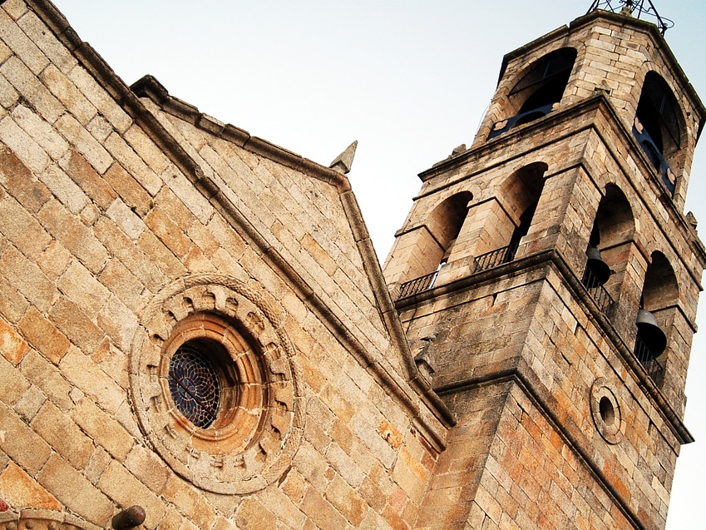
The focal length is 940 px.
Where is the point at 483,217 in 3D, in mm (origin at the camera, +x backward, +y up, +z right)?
(-14267, 724, 1994)

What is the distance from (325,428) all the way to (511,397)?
8.08 ft

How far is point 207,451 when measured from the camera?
845 cm

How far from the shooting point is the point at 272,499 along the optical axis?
852 cm

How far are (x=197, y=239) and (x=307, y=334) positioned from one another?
156 centimetres

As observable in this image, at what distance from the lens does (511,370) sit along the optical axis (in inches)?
422

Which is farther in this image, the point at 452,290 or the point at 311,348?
the point at 452,290

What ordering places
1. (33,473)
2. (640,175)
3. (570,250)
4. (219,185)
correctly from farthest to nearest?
(640,175) > (570,250) > (219,185) > (33,473)

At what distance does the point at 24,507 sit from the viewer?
6.76 meters

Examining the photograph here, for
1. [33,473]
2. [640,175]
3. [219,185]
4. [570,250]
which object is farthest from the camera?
[640,175]

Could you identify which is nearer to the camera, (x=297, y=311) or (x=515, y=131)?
(x=297, y=311)

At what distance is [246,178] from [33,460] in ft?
12.4

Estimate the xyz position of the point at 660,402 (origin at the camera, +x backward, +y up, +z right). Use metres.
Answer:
(-13.30, -1.96, 4.39)

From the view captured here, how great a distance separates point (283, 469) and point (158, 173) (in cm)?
298

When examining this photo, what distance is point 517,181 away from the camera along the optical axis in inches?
589

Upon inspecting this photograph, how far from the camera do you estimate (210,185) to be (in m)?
8.98

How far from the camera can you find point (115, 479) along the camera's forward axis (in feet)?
24.1

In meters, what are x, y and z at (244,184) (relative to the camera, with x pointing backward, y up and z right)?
(-9.52, 0.82, -1.11)

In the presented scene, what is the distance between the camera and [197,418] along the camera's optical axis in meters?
8.72

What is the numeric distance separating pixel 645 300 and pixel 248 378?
860 centimetres

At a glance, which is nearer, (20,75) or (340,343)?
(20,75)

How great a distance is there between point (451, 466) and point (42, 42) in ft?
19.6

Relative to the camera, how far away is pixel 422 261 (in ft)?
48.6
